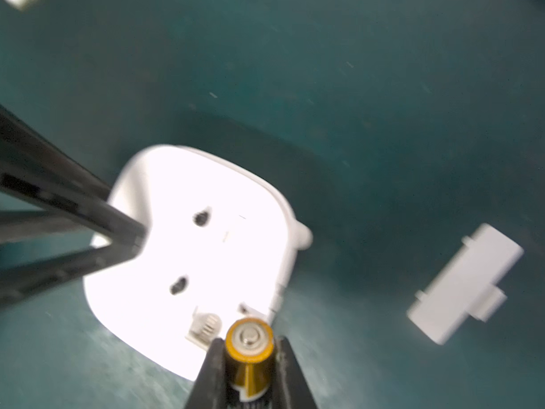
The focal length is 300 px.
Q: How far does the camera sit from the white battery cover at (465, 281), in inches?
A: Maybe 6.4 inches.
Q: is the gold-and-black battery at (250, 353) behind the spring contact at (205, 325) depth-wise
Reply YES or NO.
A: NO.
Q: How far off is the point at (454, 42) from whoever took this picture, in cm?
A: 17.0 centimetres or so.
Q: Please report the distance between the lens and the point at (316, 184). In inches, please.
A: 6.8 inches, roughly.
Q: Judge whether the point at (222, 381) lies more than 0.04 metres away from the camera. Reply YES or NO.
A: YES.
